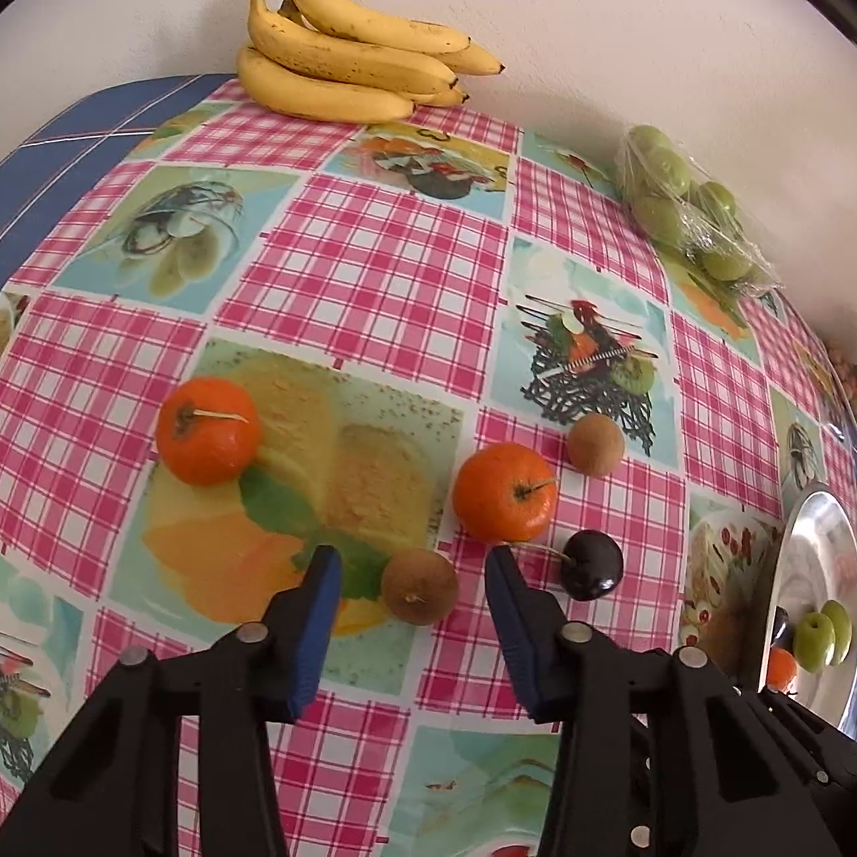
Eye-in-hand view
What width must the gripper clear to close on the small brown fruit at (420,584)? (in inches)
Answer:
1.0
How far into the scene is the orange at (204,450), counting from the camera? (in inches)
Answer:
4.5
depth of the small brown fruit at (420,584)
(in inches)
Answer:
4.7
